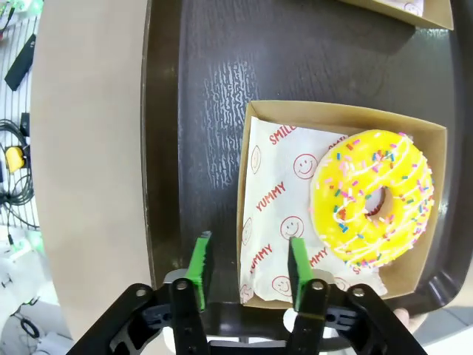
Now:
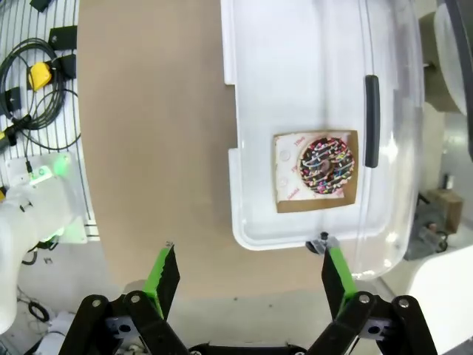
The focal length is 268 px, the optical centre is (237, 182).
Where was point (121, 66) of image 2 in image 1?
[67, 190]
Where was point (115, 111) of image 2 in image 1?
[66, 229]
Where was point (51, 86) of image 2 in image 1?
[25, 169]
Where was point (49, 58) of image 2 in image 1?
[21, 144]
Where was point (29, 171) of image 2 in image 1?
[11, 244]
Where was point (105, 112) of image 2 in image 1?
[59, 228]
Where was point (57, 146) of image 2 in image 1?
[34, 223]
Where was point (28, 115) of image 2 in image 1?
[8, 192]
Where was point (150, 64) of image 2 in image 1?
[90, 193]
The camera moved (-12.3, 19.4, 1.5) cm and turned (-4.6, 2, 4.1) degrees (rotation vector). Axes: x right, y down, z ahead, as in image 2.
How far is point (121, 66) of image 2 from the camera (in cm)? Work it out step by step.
Same point in image 1: (67, 190)
Lens distortion: too large to triangulate
Estimated depth: about 38.3 cm
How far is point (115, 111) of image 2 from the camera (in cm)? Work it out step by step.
Same point in image 1: (66, 229)
Lens distortion: too large to triangulate
Estimated depth: about 40.2 cm
